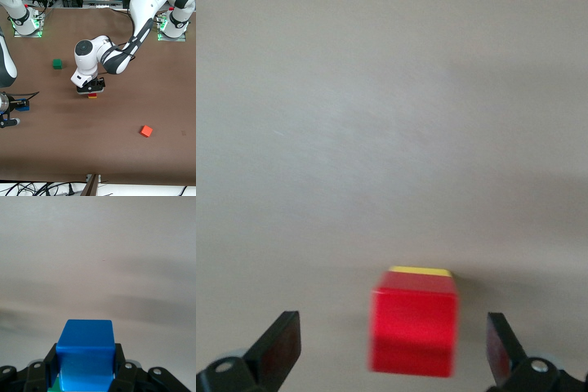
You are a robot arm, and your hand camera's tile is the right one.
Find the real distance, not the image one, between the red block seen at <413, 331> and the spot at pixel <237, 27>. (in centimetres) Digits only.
30.1
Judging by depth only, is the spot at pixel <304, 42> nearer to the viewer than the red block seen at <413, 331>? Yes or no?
No.
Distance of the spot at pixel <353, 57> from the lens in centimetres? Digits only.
28.5
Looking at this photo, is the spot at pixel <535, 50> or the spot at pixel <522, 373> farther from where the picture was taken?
spot at pixel <535, 50>
